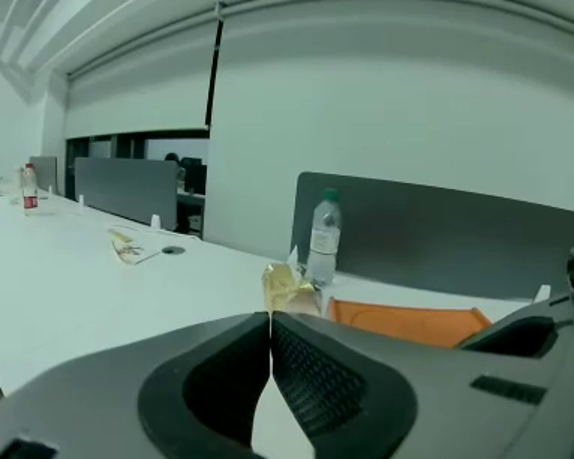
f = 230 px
Need depth of the box at pixel [405, 318] from the camera.
30.3 centimetres.
Need depth of the spot at [107, 213] from the camera.
83.2 centimetres.
Need depth of the spot at [298, 353] from the camera.
9.3 centimetres.
Need depth of the spot at [466, 99] from the camera.
56.4 centimetres.
Need depth of the spot at [114, 53] from the camera.
96.9 centimetres.
